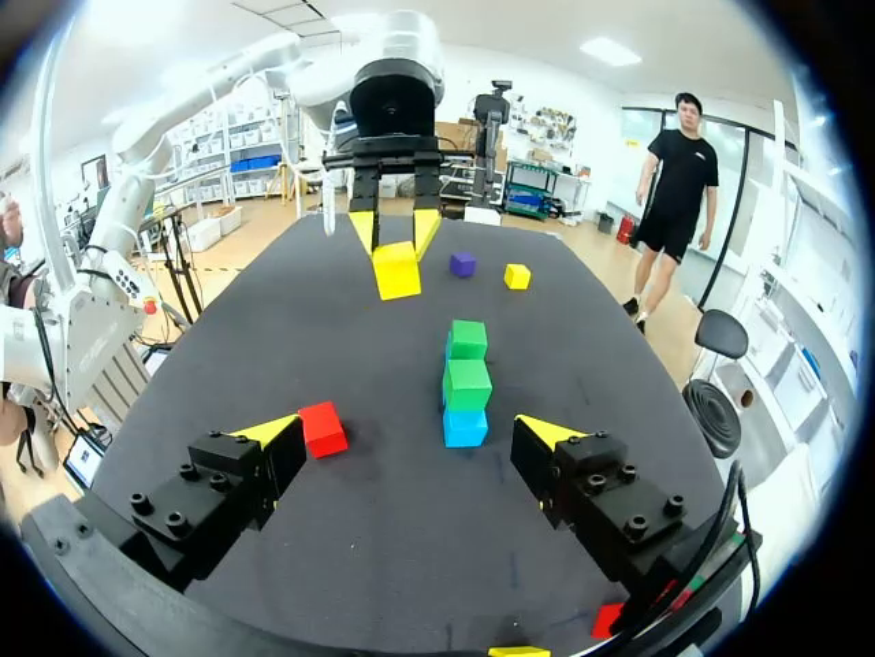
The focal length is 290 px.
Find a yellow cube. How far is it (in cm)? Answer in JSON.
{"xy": [397, 270], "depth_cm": 20.0}
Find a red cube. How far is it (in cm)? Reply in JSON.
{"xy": [323, 431], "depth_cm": 19.1}
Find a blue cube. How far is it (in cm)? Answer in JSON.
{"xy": [466, 430], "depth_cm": 20.8}
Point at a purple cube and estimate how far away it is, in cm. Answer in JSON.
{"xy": [462, 263], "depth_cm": 43.8}
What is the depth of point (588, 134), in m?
3.251
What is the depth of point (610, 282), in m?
2.231
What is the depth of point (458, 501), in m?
0.182
